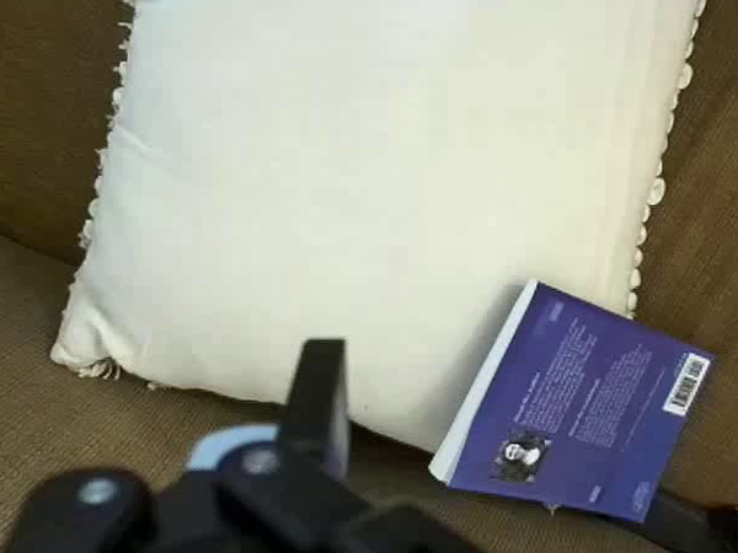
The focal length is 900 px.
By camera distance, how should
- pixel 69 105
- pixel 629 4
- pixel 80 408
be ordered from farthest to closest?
pixel 69 105 > pixel 80 408 > pixel 629 4

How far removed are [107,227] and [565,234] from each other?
13.39 inches

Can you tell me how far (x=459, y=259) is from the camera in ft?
2.06

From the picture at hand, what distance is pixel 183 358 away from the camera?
2.239 ft

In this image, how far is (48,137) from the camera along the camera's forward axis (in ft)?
2.80

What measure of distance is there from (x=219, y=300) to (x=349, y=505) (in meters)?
0.57

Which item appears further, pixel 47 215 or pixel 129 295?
pixel 47 215

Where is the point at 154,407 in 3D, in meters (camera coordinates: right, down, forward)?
(-0.167, 0.103, 0.715)

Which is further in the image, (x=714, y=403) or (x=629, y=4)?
(x=714, y=403)

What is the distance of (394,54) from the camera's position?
0.61m

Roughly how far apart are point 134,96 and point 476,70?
0.832ft

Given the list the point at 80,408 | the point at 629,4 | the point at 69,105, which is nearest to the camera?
the point at 629,4

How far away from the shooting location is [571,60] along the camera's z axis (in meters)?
0.61

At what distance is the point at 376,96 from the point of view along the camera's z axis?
61.5 cm

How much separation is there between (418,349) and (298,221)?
0.12 m

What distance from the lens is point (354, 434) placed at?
2.513 ft

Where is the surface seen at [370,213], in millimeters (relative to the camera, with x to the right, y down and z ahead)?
(2, -44, 627)

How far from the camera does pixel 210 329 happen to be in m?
0.67

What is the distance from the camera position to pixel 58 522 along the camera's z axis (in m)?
0.10

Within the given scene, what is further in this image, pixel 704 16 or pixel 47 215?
pixel 47 215

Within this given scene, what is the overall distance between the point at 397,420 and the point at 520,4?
0.31 m

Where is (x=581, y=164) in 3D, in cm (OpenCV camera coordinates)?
(14.8, -7.9, 62.4)
